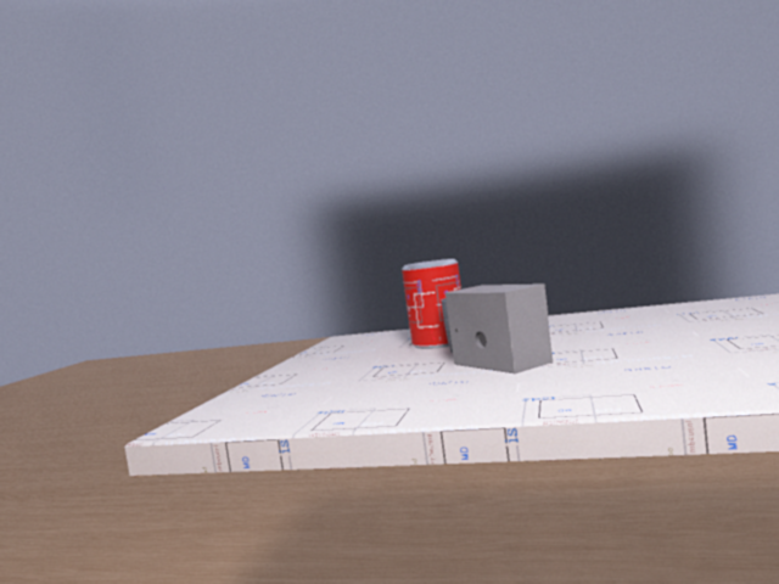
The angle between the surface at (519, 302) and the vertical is 0 degrees.
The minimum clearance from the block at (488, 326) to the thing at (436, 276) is 9.3cm.
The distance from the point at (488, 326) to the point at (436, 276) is 17.7cm.
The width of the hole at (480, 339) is 1.8cm.
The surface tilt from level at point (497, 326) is 90 degrees.
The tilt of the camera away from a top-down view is 86 degrees.
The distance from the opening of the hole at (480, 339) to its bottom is 0.6cm.
